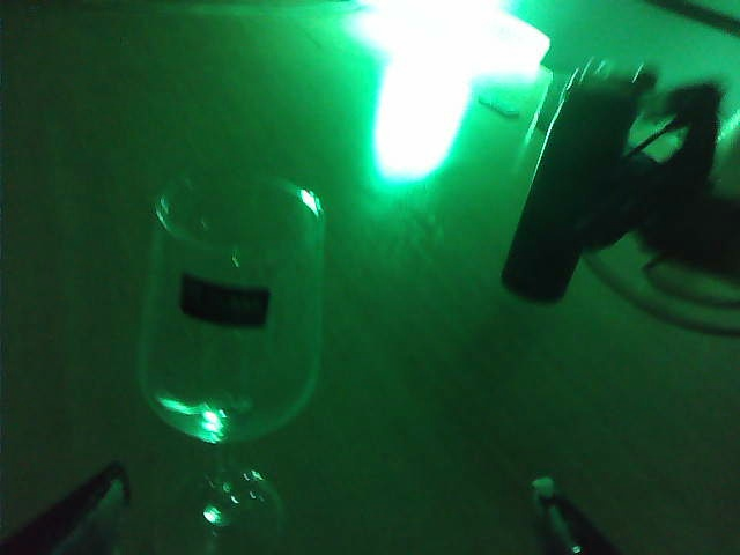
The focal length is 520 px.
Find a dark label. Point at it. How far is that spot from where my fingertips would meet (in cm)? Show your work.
Where the fingertips would meet: at (328, 489), depth ~ 9.5 cm
Dark label: at (239, 306), depth ~ 17.7 cm
Ahead = object depth - fingertip depth = 17.7 - 9.5 = 8.2 cm
Right of the fingertips ~ -3.8 cm
Down from the fingertips ~ -2.8 cm
Straight-line distance = sqrt(ahead**2 + right**2 + down**2) = sqrt(8.2**2 + (-3.8)**2 + (-2.8)**2) = 9.5 cm
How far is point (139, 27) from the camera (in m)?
1.009
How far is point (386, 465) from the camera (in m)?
0.375
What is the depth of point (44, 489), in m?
0.318
